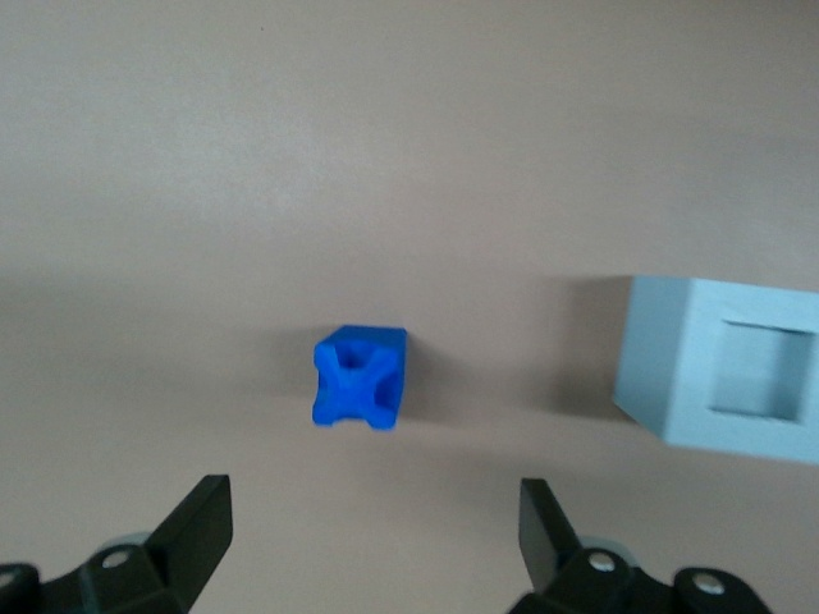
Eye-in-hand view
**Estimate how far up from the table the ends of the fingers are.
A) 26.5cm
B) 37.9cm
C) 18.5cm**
C)

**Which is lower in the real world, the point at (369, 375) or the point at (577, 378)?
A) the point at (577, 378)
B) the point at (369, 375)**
A)

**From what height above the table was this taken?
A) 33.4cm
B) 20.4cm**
A)

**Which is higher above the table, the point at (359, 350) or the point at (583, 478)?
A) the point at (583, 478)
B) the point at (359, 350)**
B)

